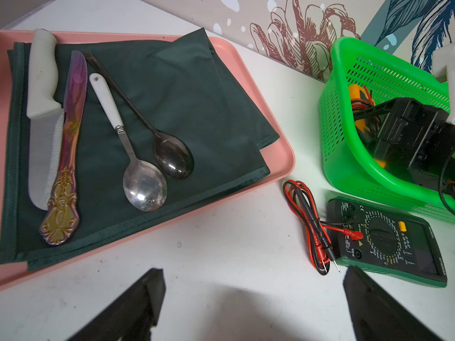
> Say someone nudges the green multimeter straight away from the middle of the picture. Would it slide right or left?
Right
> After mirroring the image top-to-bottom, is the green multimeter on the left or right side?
Right
